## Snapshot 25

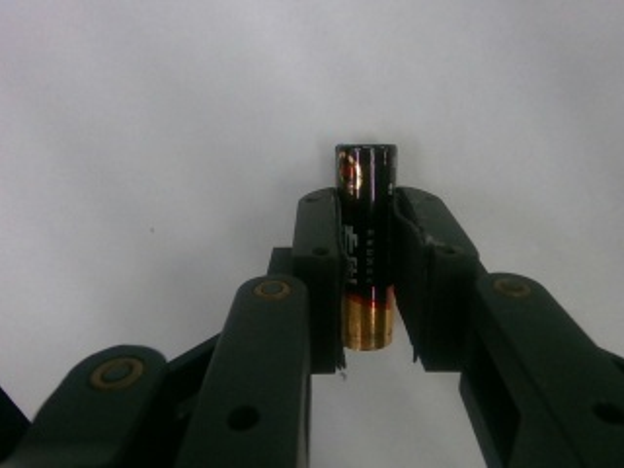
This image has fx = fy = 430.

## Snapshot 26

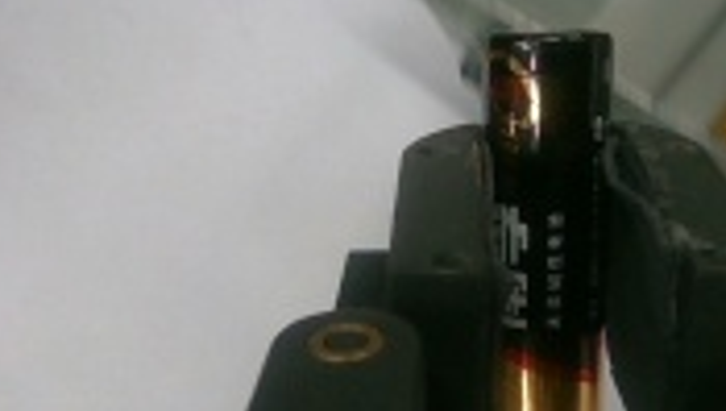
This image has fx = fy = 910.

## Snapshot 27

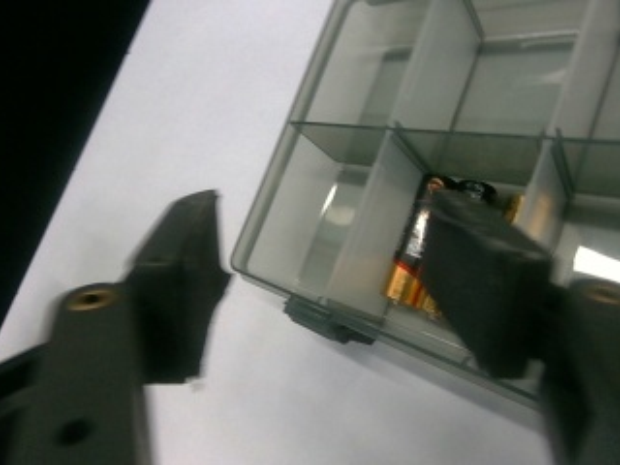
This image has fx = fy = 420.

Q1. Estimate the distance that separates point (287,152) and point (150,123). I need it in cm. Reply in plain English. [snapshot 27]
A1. The actual distance between point (287,152) and point (150,123) is close to 21.1 cm.

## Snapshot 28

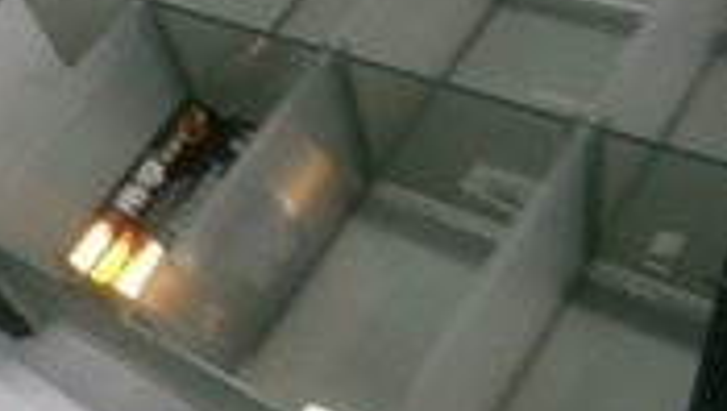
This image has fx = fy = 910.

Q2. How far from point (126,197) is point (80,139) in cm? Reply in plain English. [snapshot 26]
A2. Point (80,139) and point (126,197) are 2.3 cm apart.

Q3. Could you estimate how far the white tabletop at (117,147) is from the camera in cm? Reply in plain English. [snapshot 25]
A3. From the lens, the white tabletop at (117,147) is about 11.2 cm away.

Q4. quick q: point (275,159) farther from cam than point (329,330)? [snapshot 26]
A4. yep

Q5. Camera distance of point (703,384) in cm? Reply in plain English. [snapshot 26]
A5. Point (703,384) sits 7.0 cm from the camera.

